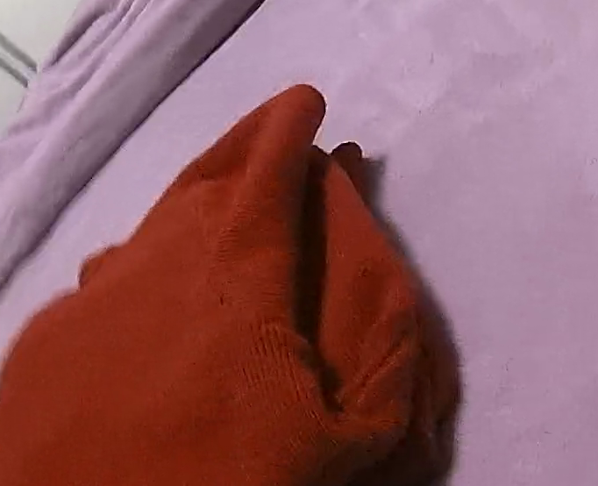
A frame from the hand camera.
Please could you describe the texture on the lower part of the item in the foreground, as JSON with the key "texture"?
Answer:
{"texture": "ribbed"}
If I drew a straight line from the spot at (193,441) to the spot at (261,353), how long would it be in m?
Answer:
0.03 m
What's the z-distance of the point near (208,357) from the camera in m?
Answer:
0.18 m
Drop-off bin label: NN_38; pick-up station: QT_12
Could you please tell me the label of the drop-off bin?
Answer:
NN_38
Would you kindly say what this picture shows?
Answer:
A red knitted item with finger-like points is in front of a light purple cloth.
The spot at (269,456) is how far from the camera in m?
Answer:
0.15 m
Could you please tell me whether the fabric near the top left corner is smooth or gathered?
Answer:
Gathered in folds
